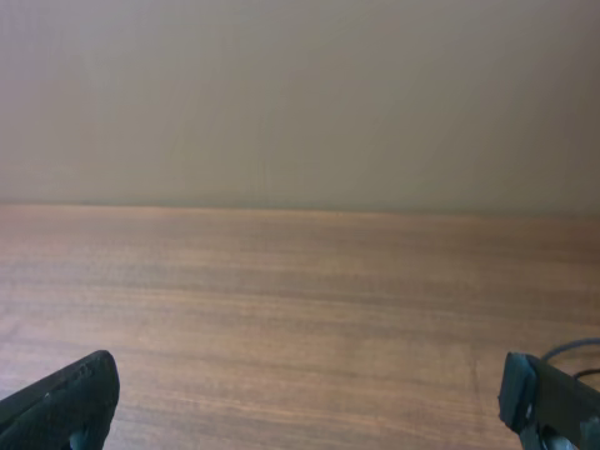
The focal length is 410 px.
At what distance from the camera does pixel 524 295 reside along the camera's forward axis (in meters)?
0.414

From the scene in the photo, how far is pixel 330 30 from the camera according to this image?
539 millimetres

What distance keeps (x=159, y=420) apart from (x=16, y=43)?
61.8 centimetres

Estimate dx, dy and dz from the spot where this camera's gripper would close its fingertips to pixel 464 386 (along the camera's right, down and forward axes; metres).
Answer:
(0.126, 0.093, 0.219)

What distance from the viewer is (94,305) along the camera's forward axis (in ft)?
1.470

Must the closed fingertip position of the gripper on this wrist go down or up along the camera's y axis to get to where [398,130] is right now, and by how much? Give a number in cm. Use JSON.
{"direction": "up", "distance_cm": 17.1}

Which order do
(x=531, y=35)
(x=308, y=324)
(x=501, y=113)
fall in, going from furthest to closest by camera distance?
(x=501, y=113) → (x=531, y=35) → (x=308, y=324)

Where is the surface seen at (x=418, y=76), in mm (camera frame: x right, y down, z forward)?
(161, -202, 545)

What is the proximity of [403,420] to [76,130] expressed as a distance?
2.147 feet

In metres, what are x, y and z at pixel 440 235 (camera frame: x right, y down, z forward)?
(0.191, 0.014, 0.543)

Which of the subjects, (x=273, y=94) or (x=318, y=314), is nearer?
(x=318, y=314)

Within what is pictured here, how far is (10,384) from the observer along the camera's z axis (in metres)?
0.351

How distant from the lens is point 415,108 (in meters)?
0.564

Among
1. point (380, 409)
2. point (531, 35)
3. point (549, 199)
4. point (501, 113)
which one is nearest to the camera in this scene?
point (380, 409)

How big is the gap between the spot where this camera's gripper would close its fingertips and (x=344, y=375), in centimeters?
25.9

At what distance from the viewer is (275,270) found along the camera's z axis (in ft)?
1.604

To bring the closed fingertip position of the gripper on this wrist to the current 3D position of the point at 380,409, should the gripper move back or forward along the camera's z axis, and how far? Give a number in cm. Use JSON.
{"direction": "forward", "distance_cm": 20.7}

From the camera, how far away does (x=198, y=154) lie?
656mm

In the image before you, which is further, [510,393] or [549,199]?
[549,199]

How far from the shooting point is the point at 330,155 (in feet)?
2.025

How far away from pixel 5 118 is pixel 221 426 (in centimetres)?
66.4

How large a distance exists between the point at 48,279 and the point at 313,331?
34.2cm

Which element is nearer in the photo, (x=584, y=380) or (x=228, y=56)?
(x=584, y=380)

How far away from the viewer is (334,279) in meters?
0.464

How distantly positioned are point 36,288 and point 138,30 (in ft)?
1.226

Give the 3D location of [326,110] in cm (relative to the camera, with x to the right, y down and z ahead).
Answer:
(4.0, -16.6, 58.8)

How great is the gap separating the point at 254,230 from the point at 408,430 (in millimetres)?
367
